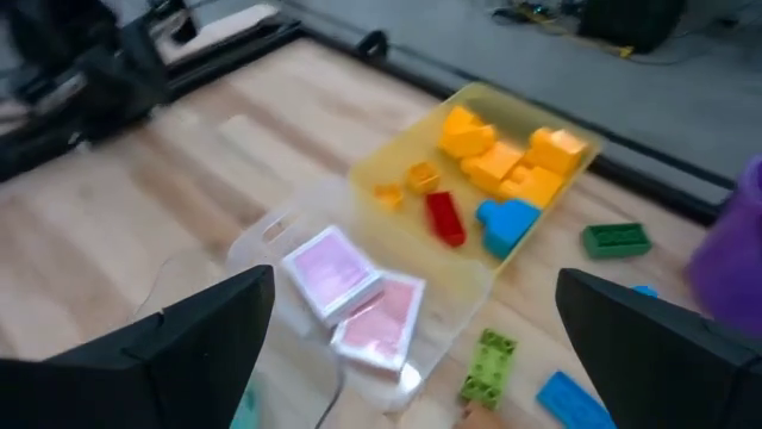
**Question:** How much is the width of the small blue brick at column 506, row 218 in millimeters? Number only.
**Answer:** 57

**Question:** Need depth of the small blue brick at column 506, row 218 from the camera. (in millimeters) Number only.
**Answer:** 418

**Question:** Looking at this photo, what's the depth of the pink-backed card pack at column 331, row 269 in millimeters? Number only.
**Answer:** 372

